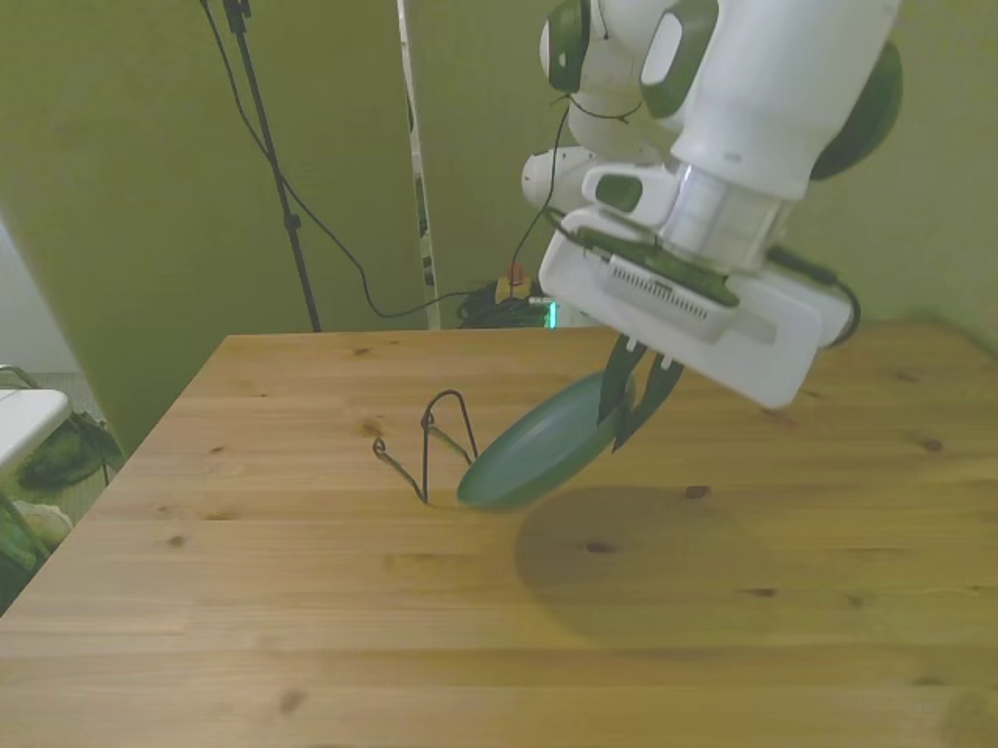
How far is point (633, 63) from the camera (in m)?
0.73
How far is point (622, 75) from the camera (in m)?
0.75
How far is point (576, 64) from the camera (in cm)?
74.0
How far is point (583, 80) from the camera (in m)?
0.76
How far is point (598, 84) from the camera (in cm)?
76.9
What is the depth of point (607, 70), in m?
0.74
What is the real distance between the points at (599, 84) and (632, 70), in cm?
4.4
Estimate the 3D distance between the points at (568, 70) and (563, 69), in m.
0.006
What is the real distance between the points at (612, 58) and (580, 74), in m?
0.04
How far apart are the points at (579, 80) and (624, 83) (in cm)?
5.7
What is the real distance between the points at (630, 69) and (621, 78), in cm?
1.6
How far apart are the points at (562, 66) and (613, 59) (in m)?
0.06
